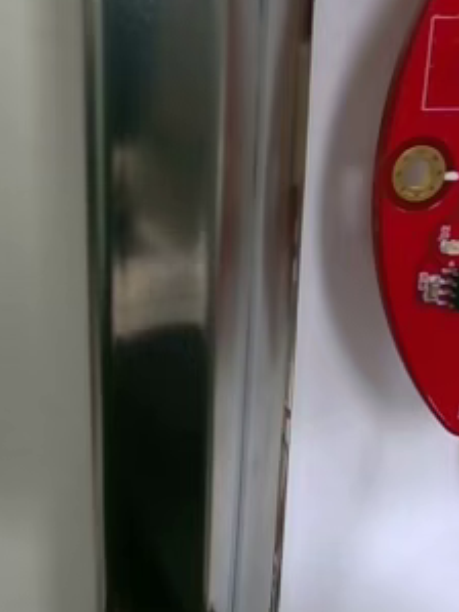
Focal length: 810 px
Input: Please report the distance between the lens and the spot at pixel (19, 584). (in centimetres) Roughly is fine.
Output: 14 centimetres.
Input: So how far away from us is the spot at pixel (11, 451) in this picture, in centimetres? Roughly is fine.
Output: 13 centimetres.
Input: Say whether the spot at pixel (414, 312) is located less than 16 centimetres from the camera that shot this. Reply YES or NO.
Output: YES.
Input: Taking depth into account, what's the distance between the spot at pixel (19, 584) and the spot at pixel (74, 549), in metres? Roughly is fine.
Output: 0.01 metres.
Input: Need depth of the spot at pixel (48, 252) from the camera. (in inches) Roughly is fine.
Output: 4 inches.
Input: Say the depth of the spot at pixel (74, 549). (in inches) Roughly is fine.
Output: 5 inches.
